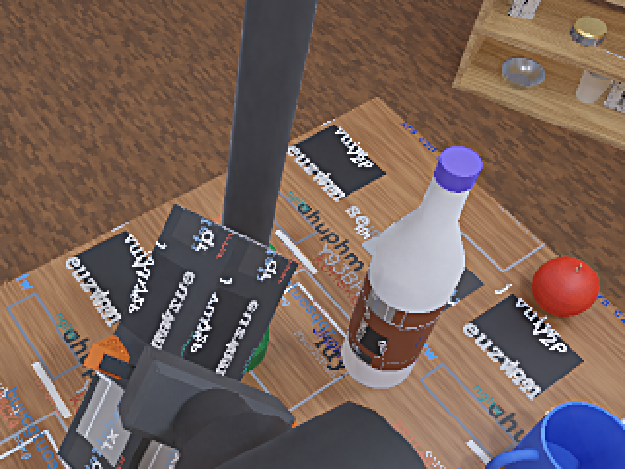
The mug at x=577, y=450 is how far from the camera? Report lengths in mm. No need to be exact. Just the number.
752

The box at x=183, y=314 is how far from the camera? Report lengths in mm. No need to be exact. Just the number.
478

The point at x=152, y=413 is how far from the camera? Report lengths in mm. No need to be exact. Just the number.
391

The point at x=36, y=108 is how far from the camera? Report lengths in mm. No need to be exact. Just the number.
2020

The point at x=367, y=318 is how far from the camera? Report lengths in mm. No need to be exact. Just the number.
702

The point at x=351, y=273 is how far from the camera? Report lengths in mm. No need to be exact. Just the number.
866

